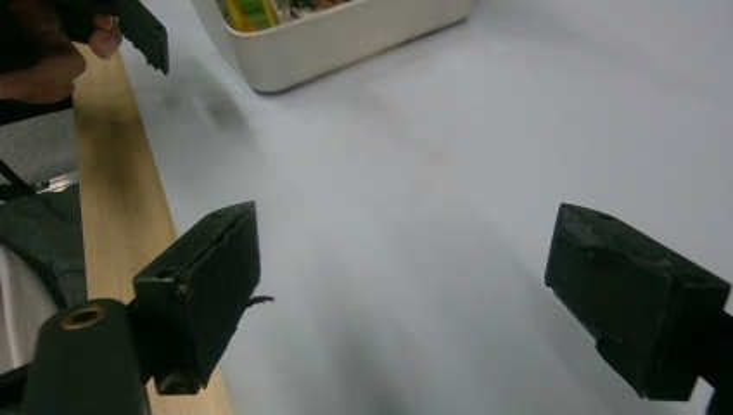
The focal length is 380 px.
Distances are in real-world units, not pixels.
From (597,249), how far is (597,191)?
14.0 centimetres

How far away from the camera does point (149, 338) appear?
64 mm

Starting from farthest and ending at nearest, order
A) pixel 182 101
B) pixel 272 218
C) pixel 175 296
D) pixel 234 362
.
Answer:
pixel 182 101 → pixel 272 218 → pixel 234 362 → pixel 175 296

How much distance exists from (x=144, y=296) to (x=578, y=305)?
0.287 feet

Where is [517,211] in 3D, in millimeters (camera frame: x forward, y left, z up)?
(191, -77, -2)

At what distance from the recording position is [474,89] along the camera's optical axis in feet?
0.878

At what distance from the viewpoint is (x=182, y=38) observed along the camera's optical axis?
36.7 cm

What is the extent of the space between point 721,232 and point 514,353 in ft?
0.391

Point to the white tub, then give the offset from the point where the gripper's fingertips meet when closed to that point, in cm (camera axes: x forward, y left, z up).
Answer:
(346, 40), offset (16.1, 2.3, 12.8)

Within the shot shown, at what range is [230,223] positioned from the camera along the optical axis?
3.25 inches

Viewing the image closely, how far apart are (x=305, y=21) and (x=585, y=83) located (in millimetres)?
197

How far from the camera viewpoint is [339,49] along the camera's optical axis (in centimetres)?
27.5

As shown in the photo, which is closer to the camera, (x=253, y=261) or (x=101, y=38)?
(x=253, y=261)

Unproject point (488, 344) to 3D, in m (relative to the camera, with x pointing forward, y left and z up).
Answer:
(0.149, -0.049, -0.055)

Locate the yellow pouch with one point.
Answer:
(249, 11)

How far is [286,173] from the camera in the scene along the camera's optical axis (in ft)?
0.745

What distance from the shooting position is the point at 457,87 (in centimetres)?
27.2

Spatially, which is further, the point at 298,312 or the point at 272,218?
the point at 272,218

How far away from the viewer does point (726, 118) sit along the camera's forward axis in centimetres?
22.3
